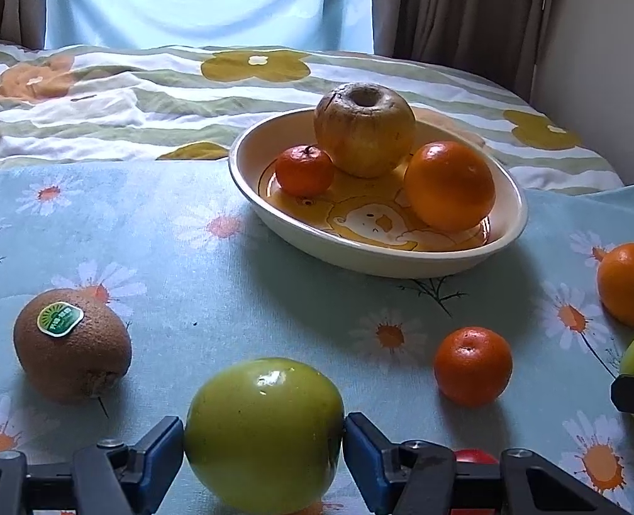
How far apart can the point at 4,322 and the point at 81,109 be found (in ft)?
2.643

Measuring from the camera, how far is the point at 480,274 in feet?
0.924

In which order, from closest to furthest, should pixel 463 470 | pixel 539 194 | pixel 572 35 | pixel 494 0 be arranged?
pixel 463 470 → pixel 539 194 → pixel 572 35 → pixel 494 0

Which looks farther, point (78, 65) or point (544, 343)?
point (78, 65)

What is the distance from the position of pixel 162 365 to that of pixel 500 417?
16.2 centimetres

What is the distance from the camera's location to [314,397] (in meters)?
0.134

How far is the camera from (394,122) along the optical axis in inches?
12.01

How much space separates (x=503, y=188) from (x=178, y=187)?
0.230 metres

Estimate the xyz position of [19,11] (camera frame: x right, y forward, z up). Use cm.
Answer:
(-95.0, 118.1, 87.6)

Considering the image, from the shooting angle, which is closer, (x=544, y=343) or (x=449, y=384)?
(x=449, y=384)

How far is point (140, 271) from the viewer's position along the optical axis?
252mm

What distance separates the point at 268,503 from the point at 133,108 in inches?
35.80

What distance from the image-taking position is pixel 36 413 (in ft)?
0.567

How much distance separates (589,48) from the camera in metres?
1.066

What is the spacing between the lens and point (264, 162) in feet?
1.089

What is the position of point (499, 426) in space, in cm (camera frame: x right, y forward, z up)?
(8.7, 19.8, -7.6)

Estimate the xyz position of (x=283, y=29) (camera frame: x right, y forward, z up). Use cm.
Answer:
(-9.4, 145.9, 77.7)

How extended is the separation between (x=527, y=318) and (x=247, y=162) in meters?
0.204

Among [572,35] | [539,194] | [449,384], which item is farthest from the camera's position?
[572,35]

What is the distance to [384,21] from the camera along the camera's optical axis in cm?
138.2

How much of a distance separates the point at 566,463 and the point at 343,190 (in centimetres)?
22.3

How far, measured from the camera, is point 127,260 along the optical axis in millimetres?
258

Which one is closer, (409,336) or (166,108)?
(409,336)
